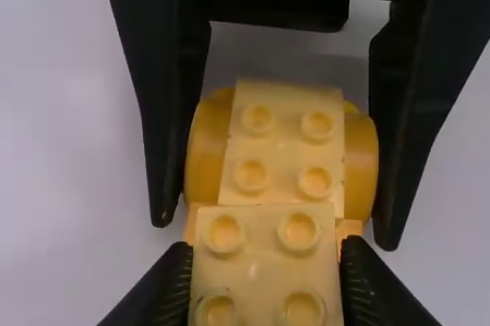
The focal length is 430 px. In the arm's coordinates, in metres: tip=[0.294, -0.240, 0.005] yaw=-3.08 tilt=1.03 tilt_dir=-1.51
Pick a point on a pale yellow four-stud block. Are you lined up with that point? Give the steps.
Pale yellow four-stud block: pixel (263, 279)
Where the gripper would land if lowered straight down: (268, 263)
Gap right in the picture ≈ 0.000 m
Gap up in the picture ≈ -0.004 m
Picture right, in the arm's axes = (cos(yaw), sin(yaw)) = (cos(-3.08), sin(-3.08)) = (-0.998, -0.062)
Picture up, in the arm's axes = (-sin(yaw), cos(yaw)) = (0.062, -0.998)
Move = gap right * picture right + gap up * picture up = 0.000 * (-0.998, -0.062) + (-0.004) * (0.062, -0.998) = (0.000, 0.004) m
Goal = tip + move = (0.294, -0.240) + (0.000, 0.004) = (0.294, -0.236) m
Distance to move = sqrt(0.000^2 + 0.004^2) = 0.004 m
Lined up (within 0.02 m)? 0.004 < 0.02, so yes
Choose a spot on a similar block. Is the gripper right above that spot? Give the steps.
Similar block: pixel (282, 136)
Where the gripper would land if lowered straight down: (268, 263)
Gap right in the picture ≈ 0.004 m
Gap up in the picture ≈ 0.033 m
Picture right, in the arm's axes = (cos(yaw), sin(yaw)) = (cos(-3.08), sin(-3.08)) = (-0.998, -0.062)
Picture up, in the arm's axes = (-sin(yaw), cos(yaw)) = (0.062, -0.998)
Move = gap right * picture right + gap up * picture up = 0.004 * (-0.998, -0.062) + 0.033 * (0.062, -0.998) = (-0.002, -0.033) m
Goal = tip + move = (0.294, -0.240) + (-0.002, -0.033) = (0.292, -0.273) m
Distance to move = sqrt((-0.002)^2 + (-0.033)^2) = 0.033 m
Lined up (within 0.02 m)? 0.033 >= 0.02, so no
